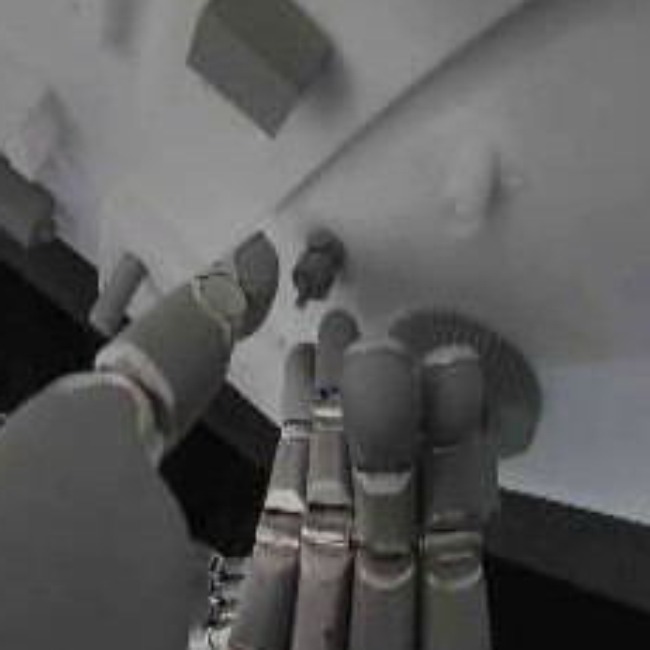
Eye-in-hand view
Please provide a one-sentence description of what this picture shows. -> A robotic hand with jointed fingers extends over a pale surface on which several small objects are scattered, in a nearly colourless image.
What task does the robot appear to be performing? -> Reaching for a small object
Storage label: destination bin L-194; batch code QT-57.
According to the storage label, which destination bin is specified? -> Bin L-194
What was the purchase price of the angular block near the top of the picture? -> The photo cannot show its price.
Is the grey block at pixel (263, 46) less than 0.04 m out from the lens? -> no
